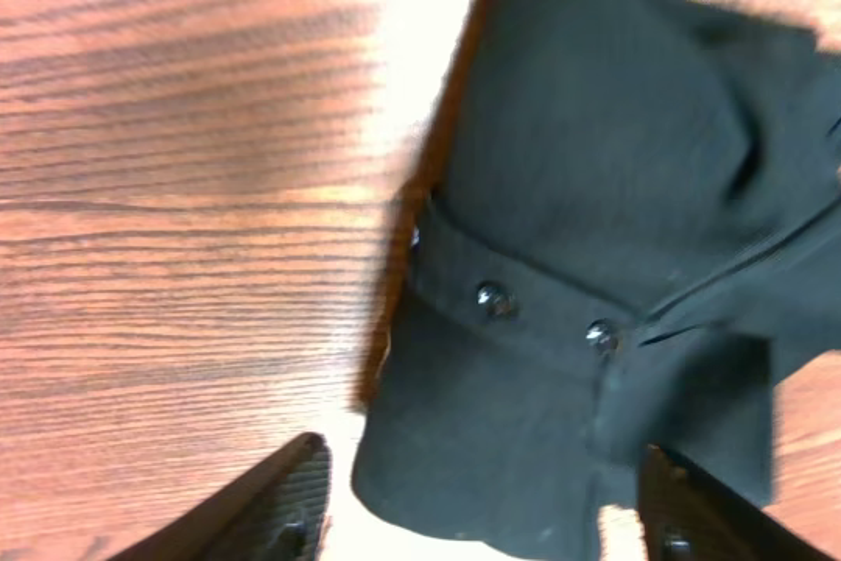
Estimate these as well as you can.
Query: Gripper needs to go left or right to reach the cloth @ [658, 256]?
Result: Right.
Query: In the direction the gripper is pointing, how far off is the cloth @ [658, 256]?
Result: Looks like 8.1 cm.
